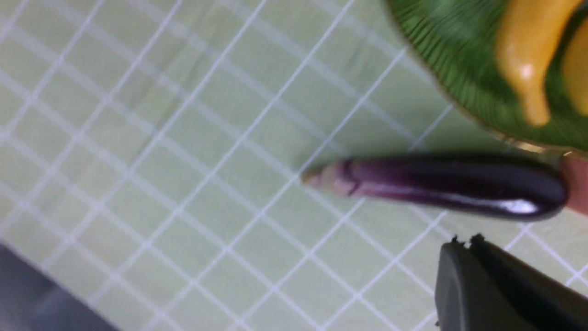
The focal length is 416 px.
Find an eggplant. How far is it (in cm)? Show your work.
Location: (450, 187)
Edges: (432, 205), (440, 153)
Apparent size = √((440 - 432)² + (205 - 153)²) = 53 px
Real size ≈ 3.4 cm
Distance = focal length · real size / apparent size = 416 · 3.4 / 53 = 26.7 cm
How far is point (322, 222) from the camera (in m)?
0.31
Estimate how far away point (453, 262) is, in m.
0.10
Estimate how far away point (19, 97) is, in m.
0.32
